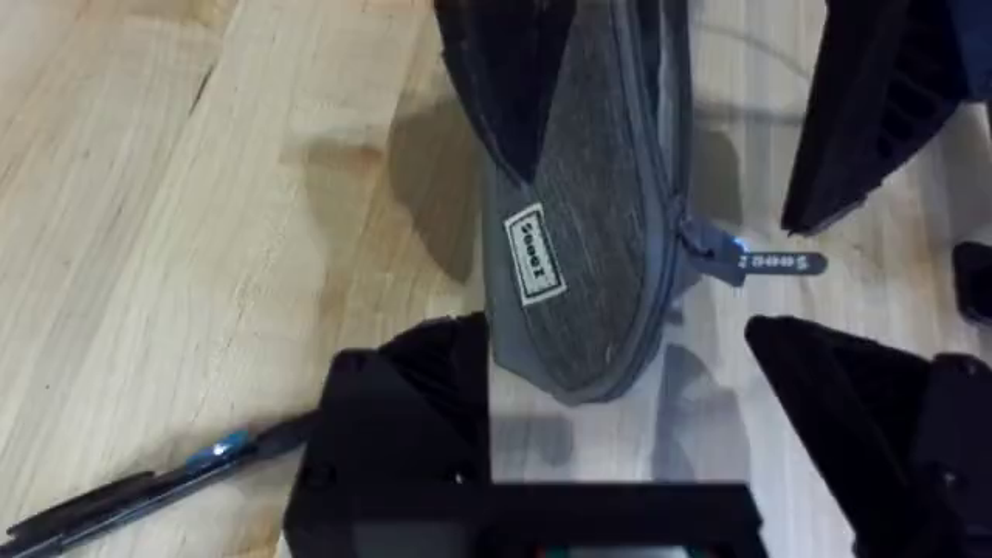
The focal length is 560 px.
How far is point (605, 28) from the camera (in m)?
0.20
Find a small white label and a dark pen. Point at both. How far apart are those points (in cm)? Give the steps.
Small white label: at (538, 273), depth ~ 21.9 cm
Dark pen: at (67, 526), depth ~ 19.9 cm
Offset in the image plane ~ 19.0 cm
Depth offset = 21.9 - 19.9 = 2.0 cm
Distance = sqrt(offset in the image plane**2 + depth offset**2) = sqrt(19.0**2 + 2.0**2) = 19.1 cm
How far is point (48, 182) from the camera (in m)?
0.24
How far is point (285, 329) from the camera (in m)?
0.24
